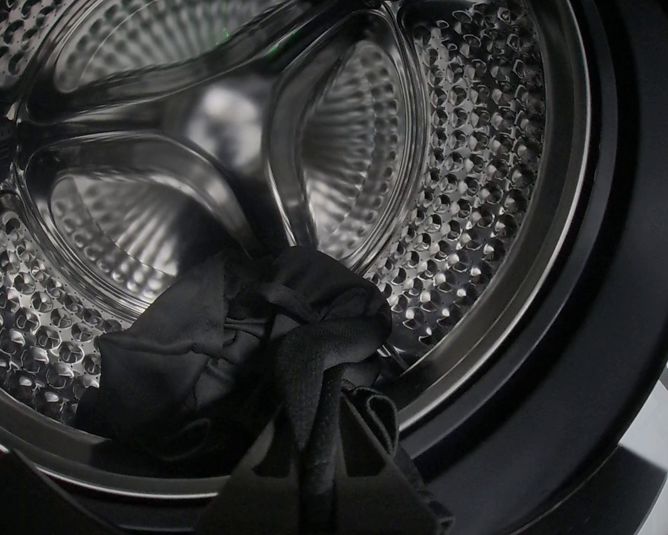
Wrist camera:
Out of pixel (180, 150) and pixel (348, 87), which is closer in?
Pixel (180, 150)
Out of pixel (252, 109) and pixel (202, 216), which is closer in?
Pixel (252, 109)
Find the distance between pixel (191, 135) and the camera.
0.160 m
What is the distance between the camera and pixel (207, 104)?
0.151 m
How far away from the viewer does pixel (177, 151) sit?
0.162 m
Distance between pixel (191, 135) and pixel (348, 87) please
0.183 m
